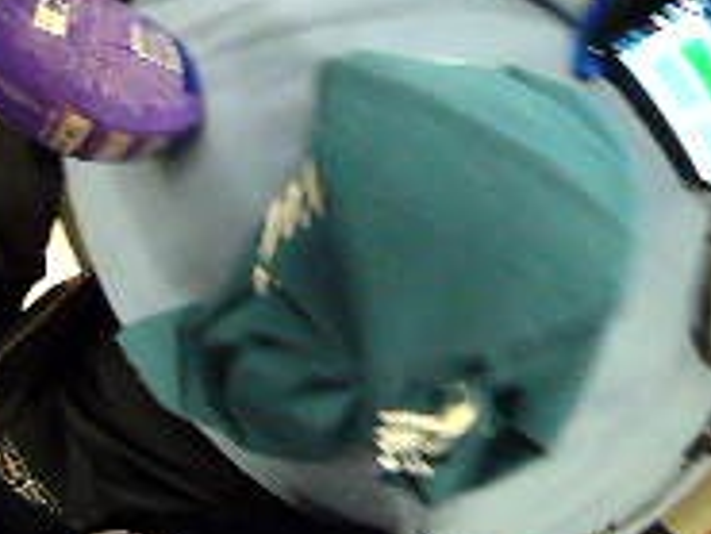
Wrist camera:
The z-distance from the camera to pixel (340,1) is one hundred four millimetres.
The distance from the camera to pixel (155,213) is one hundred thirty-nine millimetres.
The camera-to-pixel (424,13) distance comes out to one hundred three millimetres.
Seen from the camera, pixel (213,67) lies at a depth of one hundred twenty millimetres.
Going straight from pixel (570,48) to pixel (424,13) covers eighty-seven millimetres.
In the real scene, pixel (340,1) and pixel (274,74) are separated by forty-nine millimetres, point to point.
